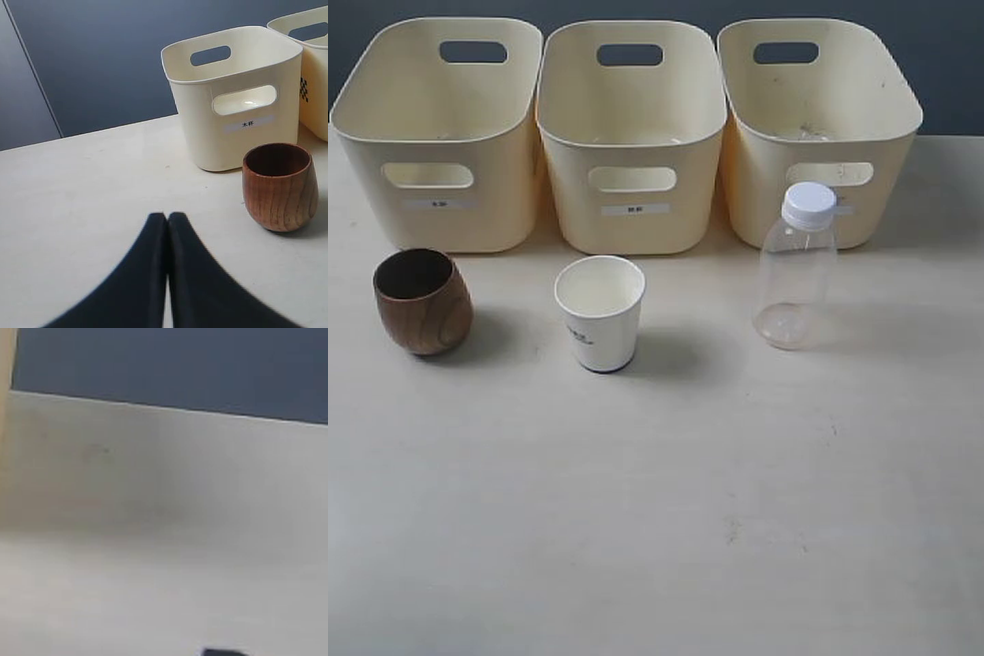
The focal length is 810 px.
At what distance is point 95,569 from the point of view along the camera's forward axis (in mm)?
474

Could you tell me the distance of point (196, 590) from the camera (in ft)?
1.547

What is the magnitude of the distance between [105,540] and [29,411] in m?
0.185

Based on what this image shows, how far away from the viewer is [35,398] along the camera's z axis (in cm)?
66.7

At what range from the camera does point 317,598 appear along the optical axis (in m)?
0.485

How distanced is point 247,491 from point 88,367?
45.2 centimetres

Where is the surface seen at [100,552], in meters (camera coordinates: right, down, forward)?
(-0.038, 0.036, 0.489)

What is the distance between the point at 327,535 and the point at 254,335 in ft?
1.528

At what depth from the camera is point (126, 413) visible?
667 mm

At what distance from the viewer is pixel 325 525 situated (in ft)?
1.832

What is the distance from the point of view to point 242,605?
0.468 metres

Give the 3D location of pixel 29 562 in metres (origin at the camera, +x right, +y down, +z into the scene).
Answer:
(-0.077, 0.041, 0.467)

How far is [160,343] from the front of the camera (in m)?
0.970

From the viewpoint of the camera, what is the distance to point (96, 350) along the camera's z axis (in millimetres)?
974

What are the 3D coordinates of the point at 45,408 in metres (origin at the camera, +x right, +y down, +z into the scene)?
(-0.095, -0.068, 0.654)
